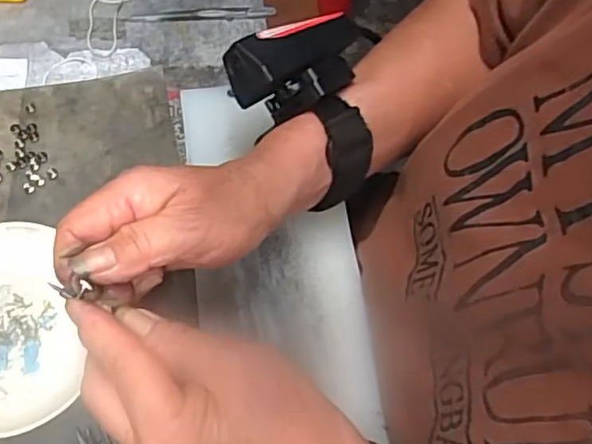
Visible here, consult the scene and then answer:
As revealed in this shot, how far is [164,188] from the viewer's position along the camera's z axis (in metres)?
0.27

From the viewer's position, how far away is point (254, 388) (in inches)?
9.38

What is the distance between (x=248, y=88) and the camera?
318 mm

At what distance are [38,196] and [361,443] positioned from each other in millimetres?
246

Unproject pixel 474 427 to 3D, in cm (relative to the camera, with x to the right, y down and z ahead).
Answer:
(6.5, 7.8, 25.4)

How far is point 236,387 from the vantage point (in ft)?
0.78

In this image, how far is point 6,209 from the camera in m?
0.37

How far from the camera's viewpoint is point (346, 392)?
0.34 metres

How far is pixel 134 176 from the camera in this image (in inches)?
10.64

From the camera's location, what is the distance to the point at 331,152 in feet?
1.06

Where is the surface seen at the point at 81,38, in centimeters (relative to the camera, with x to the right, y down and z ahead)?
(-15.8, -13.4, 43.3)

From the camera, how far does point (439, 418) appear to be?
0.28 m

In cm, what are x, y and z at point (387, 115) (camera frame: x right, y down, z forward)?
(4.4, -5.5, 33.7)

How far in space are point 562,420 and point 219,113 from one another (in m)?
0.26
